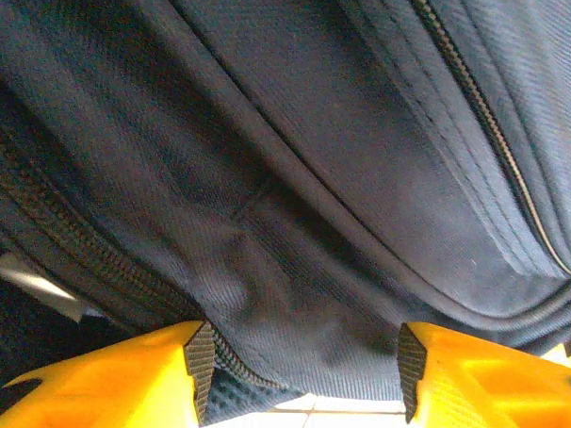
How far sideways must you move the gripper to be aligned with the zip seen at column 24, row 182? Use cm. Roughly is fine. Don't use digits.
Left six centimetres.
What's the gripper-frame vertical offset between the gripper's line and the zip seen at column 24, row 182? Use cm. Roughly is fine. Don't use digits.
Up four centimetres.
